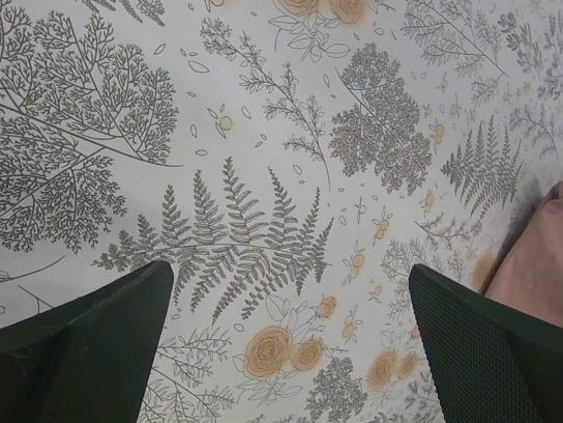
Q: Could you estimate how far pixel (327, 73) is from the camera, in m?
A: 0.258 m
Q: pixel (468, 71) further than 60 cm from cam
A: no
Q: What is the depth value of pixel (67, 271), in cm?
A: 19.4 cm
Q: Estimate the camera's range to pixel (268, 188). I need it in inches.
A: 9.9 in
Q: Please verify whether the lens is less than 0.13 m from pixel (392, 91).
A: no
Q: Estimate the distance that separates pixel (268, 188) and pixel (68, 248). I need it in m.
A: 0.114 m
